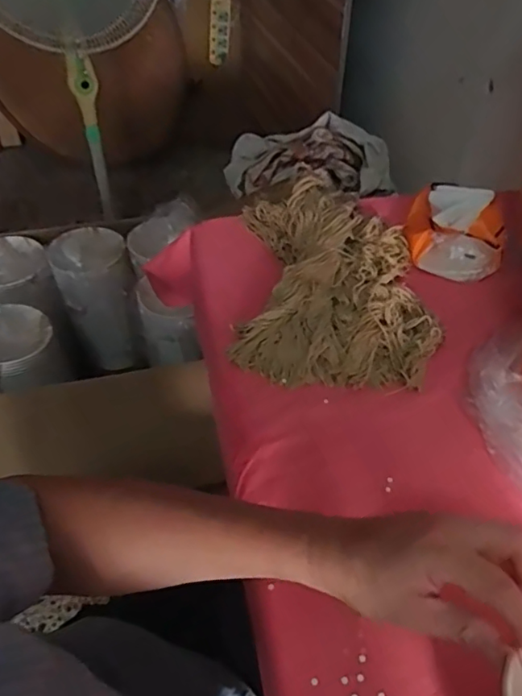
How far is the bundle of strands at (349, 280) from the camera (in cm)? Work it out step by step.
Edges: (313, 172), (313, 383)
Real size ≈ 26.2 cm
Apparent size = 383 − 172 = 211 px
Focal length ≈ 570 px
Distance = focal length × real size ÷ apparent size = 570 × 26.2 ÷ 211 = 70.8 cm
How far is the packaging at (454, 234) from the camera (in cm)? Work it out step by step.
Edges: (404, 233), (505, 233)
Real size ≈ 13.5 cm
Apparent size = 505 − 404 = 101 px
Distance = focal length × real size ÷ apparent size = 570 × 13.5 ÷ 101 = 76.2 cm
